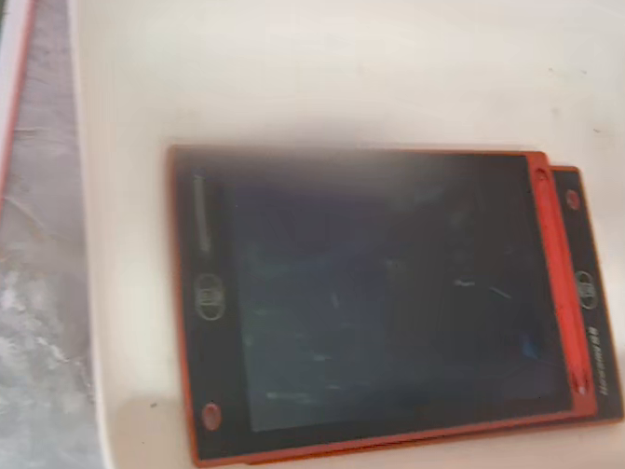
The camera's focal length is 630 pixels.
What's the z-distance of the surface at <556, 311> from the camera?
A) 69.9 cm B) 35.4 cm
B
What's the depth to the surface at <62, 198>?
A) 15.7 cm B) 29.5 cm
B
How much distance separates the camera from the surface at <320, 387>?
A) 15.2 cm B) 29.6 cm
B
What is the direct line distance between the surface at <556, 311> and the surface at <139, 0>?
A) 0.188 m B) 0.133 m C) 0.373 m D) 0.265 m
D
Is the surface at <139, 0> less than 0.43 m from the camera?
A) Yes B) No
A
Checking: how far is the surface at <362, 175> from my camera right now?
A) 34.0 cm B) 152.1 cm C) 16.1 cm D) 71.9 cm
A
